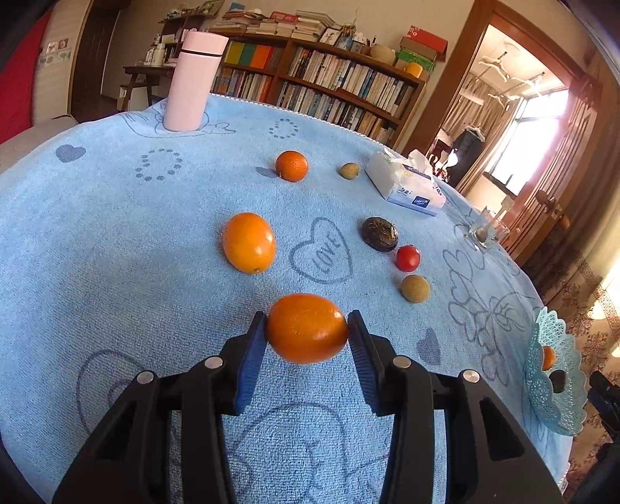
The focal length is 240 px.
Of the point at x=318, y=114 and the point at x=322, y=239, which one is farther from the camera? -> the point at x=318, y=114
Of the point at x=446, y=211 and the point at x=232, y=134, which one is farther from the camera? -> the point at x=446, y=211
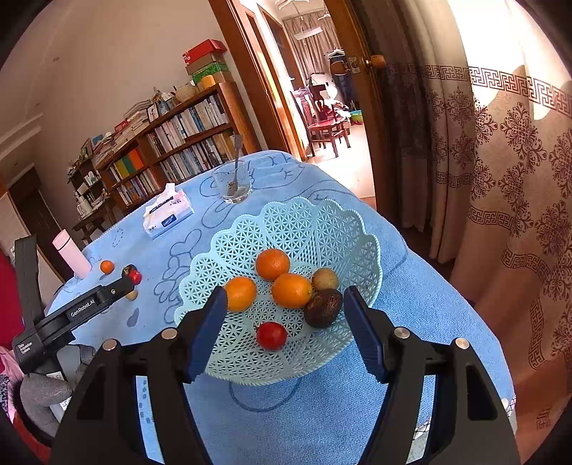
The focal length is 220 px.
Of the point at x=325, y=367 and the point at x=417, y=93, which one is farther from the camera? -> the point at x=417, y=93
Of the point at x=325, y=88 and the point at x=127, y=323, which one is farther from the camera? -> the point at x=325, y=88
